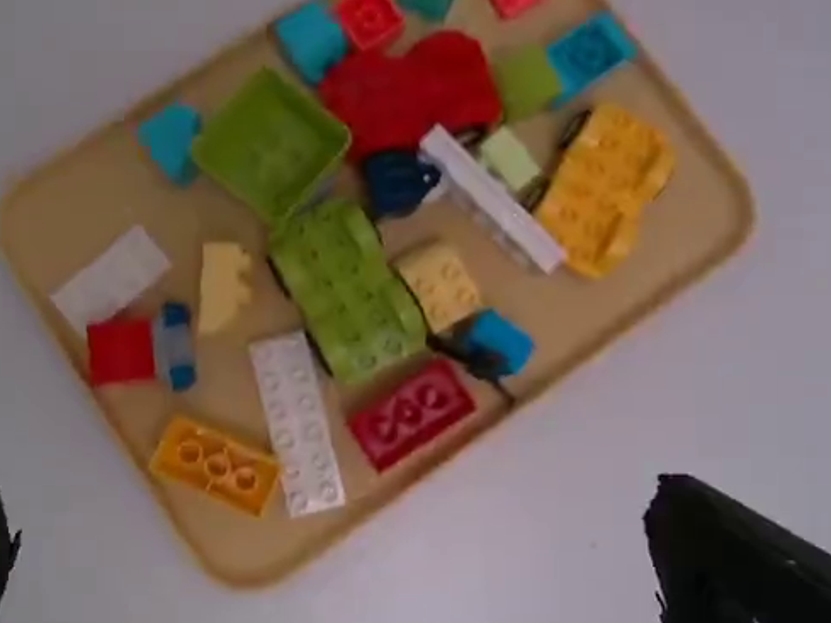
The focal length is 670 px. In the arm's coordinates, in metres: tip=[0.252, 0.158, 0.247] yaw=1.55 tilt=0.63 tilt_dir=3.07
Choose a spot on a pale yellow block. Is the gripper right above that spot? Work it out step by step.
Pale yellow block: at (439, 286)
Going straight down, the gripper lands at: (314, 423)
Error right in the image ≈ 0.068 m
Error up in the image ≈ 0.073 m
Image right, in the arm's axes = (cos(yaw), sin(yaw)) = (cos(1.55), sin(1.55)) = (0.021, 1.000)
Image up, in the arm's axes = (-sin(yaw), cos(yaw)) = (-1.000, 0.021)
Move = error right × image right + error up × image up = 0.068 × (0.021, 1.000) + 0.073 × (-1.000, 0.021) = (-0.072, 0.070) m
Goal = tip + move = (0.252, 0.158) + (-0.072, 0.070) = (0.180, 0.228) m
Distance to move = √((-0.072)² + 0.070²) = 0.100 m
Lined up (within 0.02 m)? 0.100 ≥ 0.02, so no
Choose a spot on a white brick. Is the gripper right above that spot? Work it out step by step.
White brick: at (298, 423)
Going straight down, the gripper lands at: (314, 423)
Error right in the image ≈ -0.009 m
Error up in the image ≈ 0.000 m
Image right, in the arm's axes = (cos(yaw), sin(yaw)) = (cos(1.55), sin(1.55)) = (0.021, 1.000)
Image up, in the arm's axes = (-sin(yaw), cos(yaw)) = (-1.000, 0.021)
Move = error right × image right + error up × image up = -0.009 × (0.021, 1.000) + 0.000 × (-1.000, 0.021) = (0.000, -0.009) m
Goal = tip + move = (0.252, 0.158) + (0.000, -0.009) = (0.252, 0.149) m
Distance to move = √(0.000² + (-0.009)²) = 0.009 m
Lined up (within 0.02 m)? 0.009 < 0.02, so yes
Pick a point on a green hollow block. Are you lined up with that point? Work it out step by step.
Green hollow block: at (272, 145)
Going straight down, the gripper lands at: (314, 423)
Error right in the image ≈ -0.022 m
Error up in the image ≈ 0.148 m
Image right, in the arm's axes = (cos(yaw), sin(yaw)) = (cos(1.55), sin(1.55)) = (0.021, 1.000)
Image up, in the arm's axes = (-sin(yaw), cos(yaw)) = (-1.000, 0.021)
Move = error right × image right + error up × image up = -0.022 × (0.021, 1.000) + 0.148 × (-1.000, 0.021) = (-0.148, -0.019) m
Goal = tip + move = (0.252, 0.158) + (-0.148, -0.019) = (0.104, 0.139) m
Distance to move = √((-0.148)² + (-0.019)²) = 0.149 m
Lined up (within 0.02 m)? 0.149 ≥ 0.02, so no
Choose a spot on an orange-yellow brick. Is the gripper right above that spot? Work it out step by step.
Orange-yellow brick: at (214, 467)
Going straight down, the gripper lands at: (314, 423)
Error right in the image ≈ -0.053 m
Error up in the image ≈ -0.023 m
Image right, in the arm's axes = (cos(yaw), sin(yaw)) = (cos(1.55), sin(1.55)) = (0.021, 1.000)
Image up, in the arm's axes = (-sin(yaw), cos(yaw)) = (-1.000, 0.021)
Move = error right × image right + error up × image up = -0.053 × (0.021, 1.000) + (-0.023) × (-1.000, 0.021) = (0.022, -0.053) m
Goal = tip + move = (0.252, 0.158) + (0.022, -0.053) = (0.274, 0.105) m
Distance to move = √(0.022² + (-0.053)²) = 0.057 m
Lined up (within 0.02 m)? 0.057 ≥ 0.02, so no
